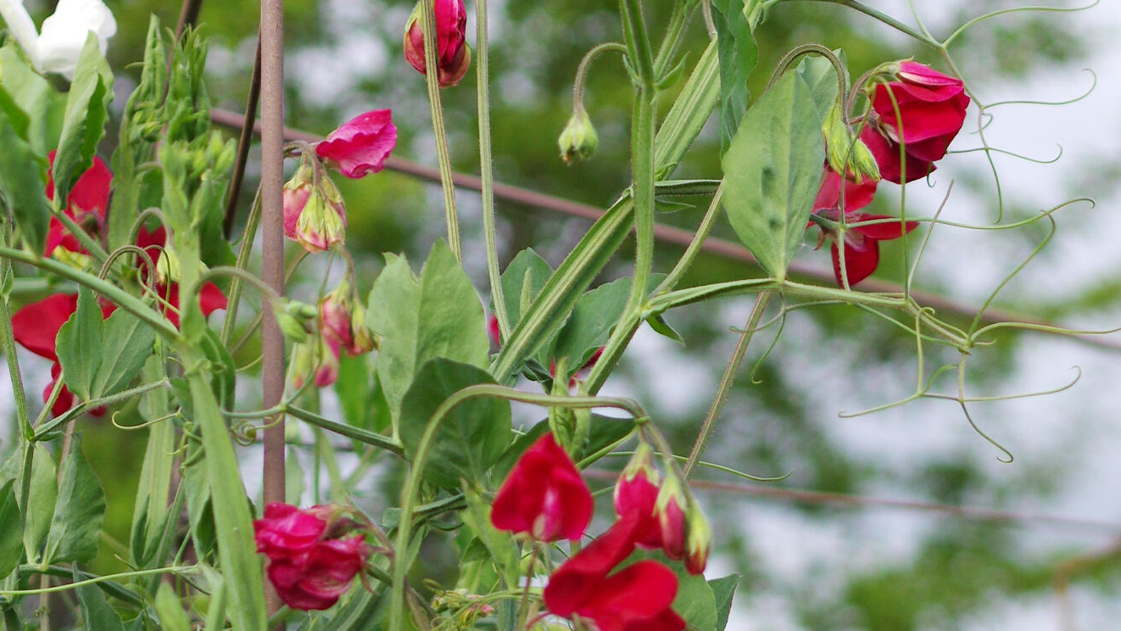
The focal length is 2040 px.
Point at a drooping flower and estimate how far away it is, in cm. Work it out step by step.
Pixel: (617, 590)
Edge pixels: (566, 561), (683, 629)
Span in pixels = √((683 − 566)² + (629 − 561)²) = 135 px
True span ≈ 3.6 cm
Depth = focal length × true span / span in pixels = 2040 × 3.6 / 135 = 54.4 cm
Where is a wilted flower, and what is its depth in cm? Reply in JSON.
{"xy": [56, 26], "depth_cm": 64.6}
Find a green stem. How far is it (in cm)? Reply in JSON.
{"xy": [433, 93], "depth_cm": 65.9}
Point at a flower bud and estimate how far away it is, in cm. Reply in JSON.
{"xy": [443, 35], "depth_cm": 67.6}
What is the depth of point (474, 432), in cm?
55.7
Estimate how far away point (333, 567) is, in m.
0.57
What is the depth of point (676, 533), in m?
0.55
